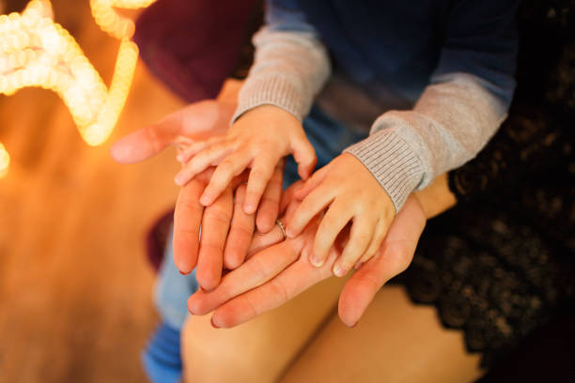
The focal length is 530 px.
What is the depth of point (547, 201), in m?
0.49
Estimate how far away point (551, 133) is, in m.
0.47
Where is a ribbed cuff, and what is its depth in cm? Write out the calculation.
Position in the image: (390, 163)
Opposite edges: (368, 137), (411, 191)
Size in the image = √((411 - 368)² + (191 - 137)²) = 69 px
True size ≈ 5.0 cm
Distance from the camera = focal length × true size / size in the image = 530 × 5.0 / 69 = 38.4 cm
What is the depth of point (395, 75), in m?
0.49
